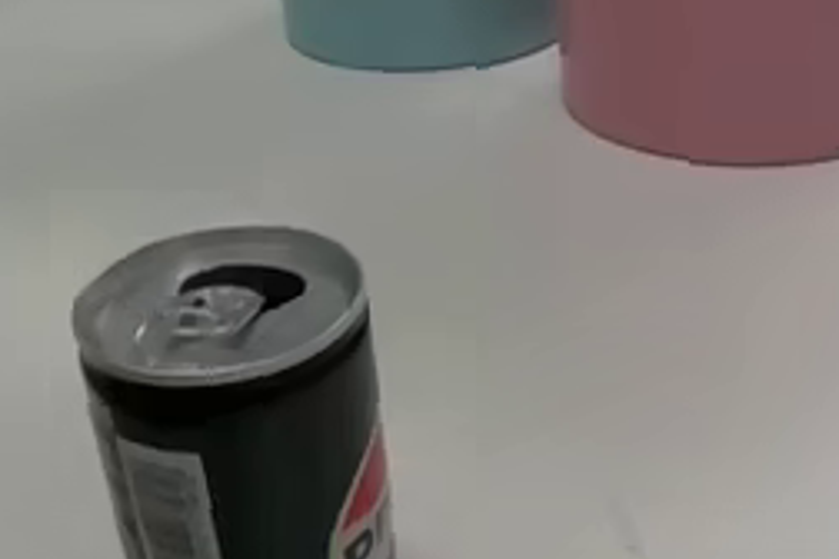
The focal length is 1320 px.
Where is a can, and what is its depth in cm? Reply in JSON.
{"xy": [244, 514], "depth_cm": 22.7}
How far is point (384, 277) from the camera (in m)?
0.446
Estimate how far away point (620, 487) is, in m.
0.342
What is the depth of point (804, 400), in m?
0.369
